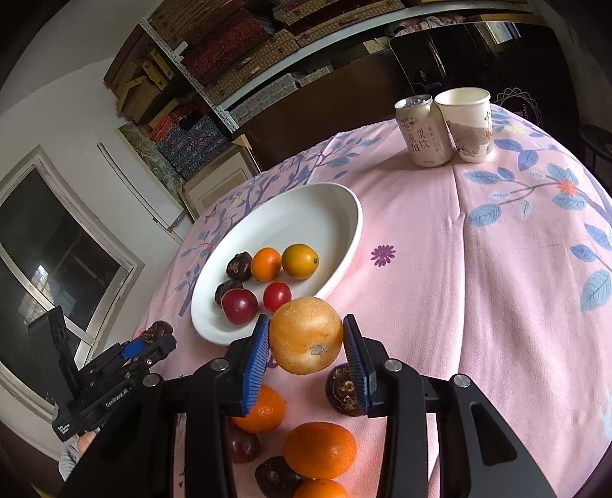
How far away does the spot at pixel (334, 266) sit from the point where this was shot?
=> approximately 9.4 inches
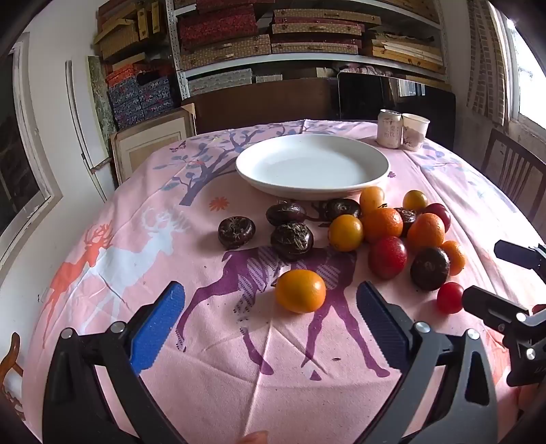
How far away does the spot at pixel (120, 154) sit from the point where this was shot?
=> approximately 42.9 inches
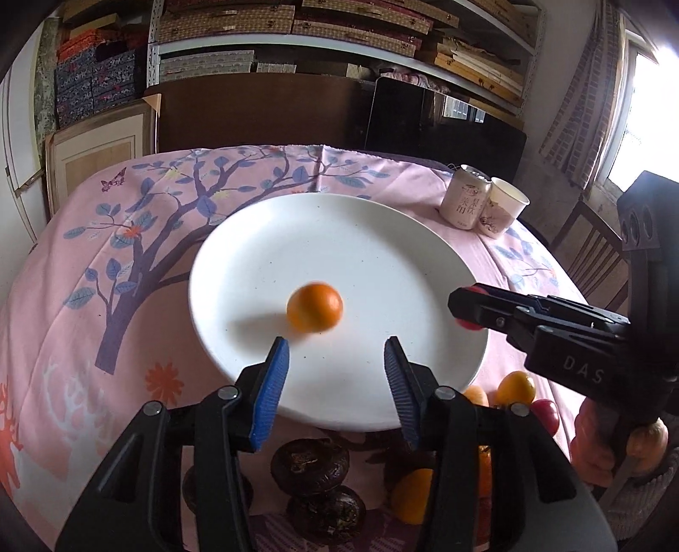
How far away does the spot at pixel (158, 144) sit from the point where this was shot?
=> approximately 29.4 inches
